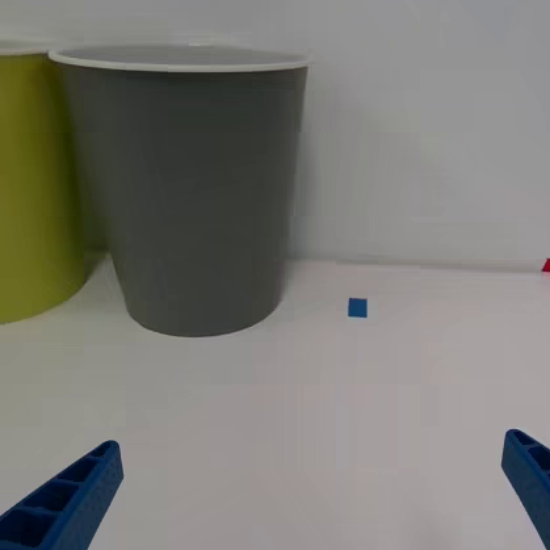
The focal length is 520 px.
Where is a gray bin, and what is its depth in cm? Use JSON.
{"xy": [197, 190], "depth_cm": 39.1}
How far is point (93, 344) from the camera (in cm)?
45.5
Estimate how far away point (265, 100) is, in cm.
37.3
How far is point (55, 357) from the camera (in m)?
0.437
